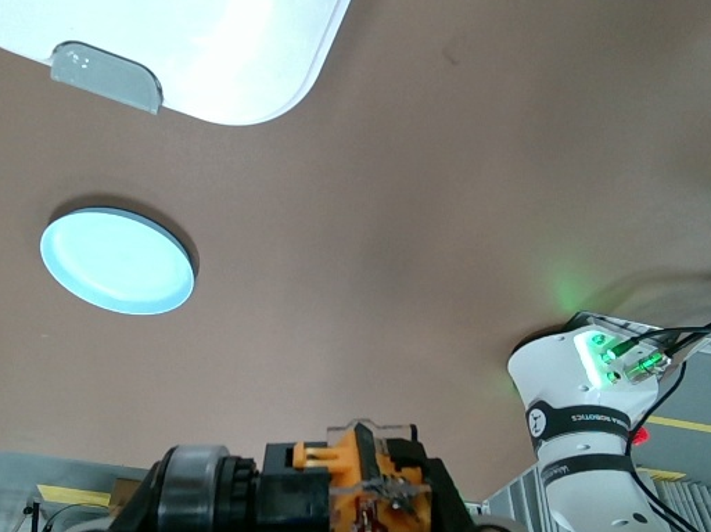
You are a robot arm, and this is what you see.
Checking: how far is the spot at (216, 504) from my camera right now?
~4.7 inches
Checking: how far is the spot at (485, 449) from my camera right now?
~41.8 inches
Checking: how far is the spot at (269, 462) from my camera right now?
~5.0 inches
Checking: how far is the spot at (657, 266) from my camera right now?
~26.5 inches
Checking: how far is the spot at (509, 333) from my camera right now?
~30.4 inches
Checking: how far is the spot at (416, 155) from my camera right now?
~21.8 inches
